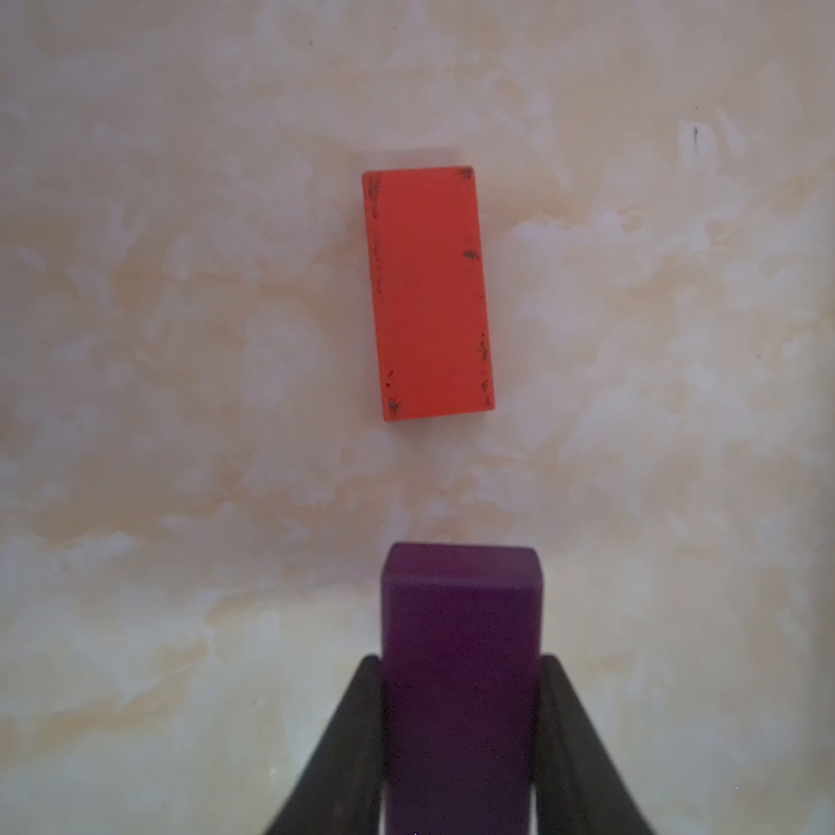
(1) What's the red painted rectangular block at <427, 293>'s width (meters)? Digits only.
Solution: 0.029
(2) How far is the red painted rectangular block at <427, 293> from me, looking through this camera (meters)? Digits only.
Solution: 0.122
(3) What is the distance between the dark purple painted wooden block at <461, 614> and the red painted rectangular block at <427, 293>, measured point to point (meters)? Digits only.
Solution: 0.075
